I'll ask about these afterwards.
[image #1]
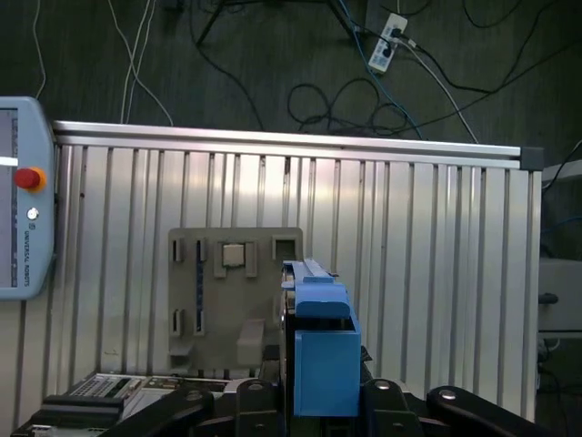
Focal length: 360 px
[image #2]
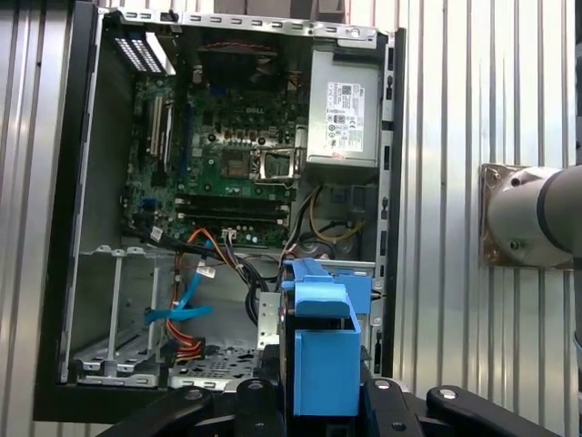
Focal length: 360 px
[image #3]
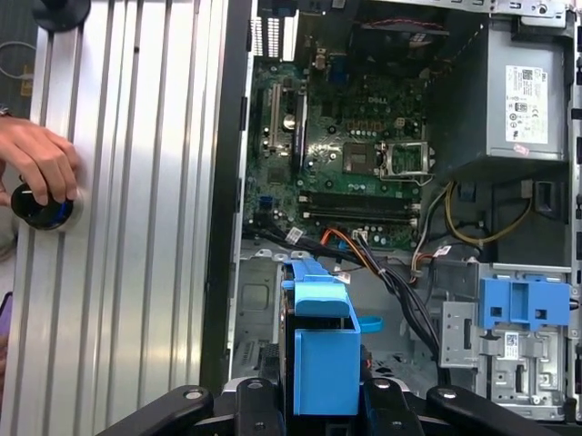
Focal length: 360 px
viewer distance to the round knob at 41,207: 0.438 m
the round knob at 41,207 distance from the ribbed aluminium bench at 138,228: 0.114 m
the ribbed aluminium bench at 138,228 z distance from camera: 0.488 m
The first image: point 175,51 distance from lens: 1.416 m
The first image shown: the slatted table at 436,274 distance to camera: 0.578 m
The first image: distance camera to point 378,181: 0.581 m
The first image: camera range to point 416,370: 0.572 m
